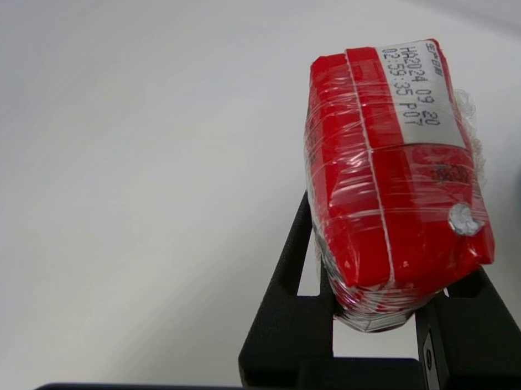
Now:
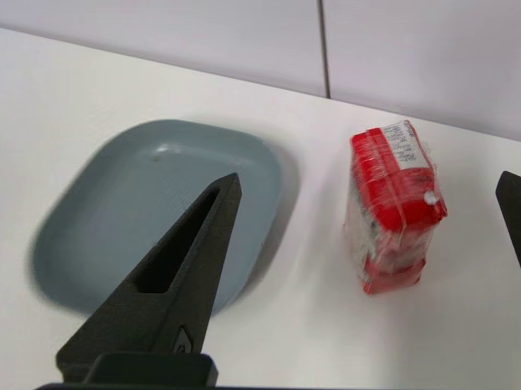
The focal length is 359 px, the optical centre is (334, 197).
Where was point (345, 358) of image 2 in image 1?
out of view
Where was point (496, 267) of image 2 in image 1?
out of view
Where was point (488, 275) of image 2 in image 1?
out of view
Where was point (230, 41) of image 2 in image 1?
out of view
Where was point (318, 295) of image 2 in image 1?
out of view
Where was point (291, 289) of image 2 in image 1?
out of view
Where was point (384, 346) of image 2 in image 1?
out of view
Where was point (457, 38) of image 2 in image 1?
out of view
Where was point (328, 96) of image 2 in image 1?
out of view
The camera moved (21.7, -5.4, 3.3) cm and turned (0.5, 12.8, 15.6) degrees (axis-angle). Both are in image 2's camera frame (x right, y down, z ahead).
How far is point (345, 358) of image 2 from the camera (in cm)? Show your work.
Match in image 1: out of view, so can't triangulate
Estimated depth ~ 19.5 cm
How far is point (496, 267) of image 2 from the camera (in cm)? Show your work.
Match in image 1: out of view, so can't triangulate
Estimated depth ~ 22.2 cm
